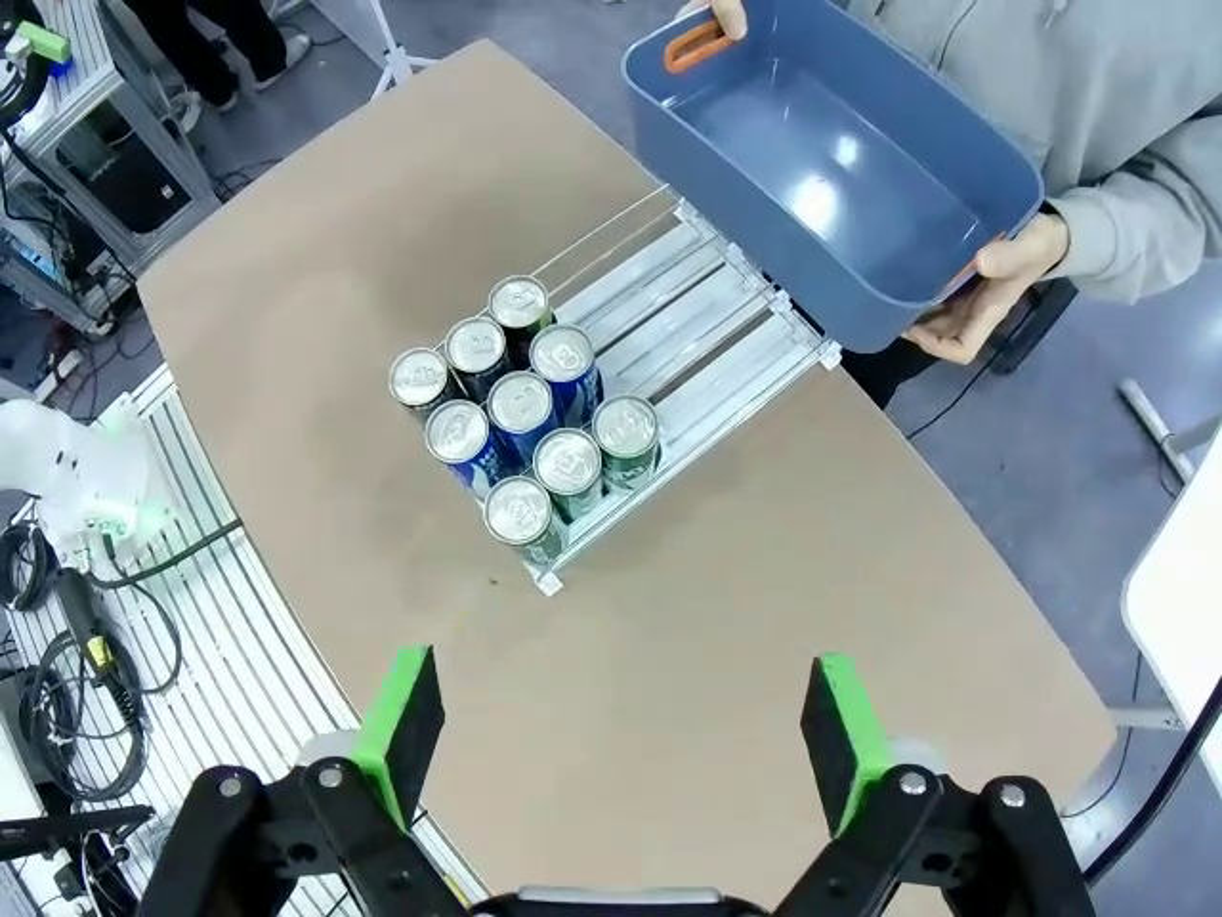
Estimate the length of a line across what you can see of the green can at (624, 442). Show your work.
Actual size: about 4.5 cm
Edge pixels: (603, 448), (660, 434)
Apparent size = sqrt((660 - 603)^2 + (448 - 434)^2) = 59 px
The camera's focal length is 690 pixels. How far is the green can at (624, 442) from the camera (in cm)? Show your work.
Depth = focal length * actual size / apparent size = 690 * 4.5 / 59 = 52.6 cm
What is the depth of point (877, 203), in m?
0.478
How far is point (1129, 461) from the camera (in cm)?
154.8
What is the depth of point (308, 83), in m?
1.920
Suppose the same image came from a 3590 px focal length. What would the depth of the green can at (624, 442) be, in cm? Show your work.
Depth = focal length * actual size / apparent size = 3590 * 4.5 / 59 = 273.8 cm
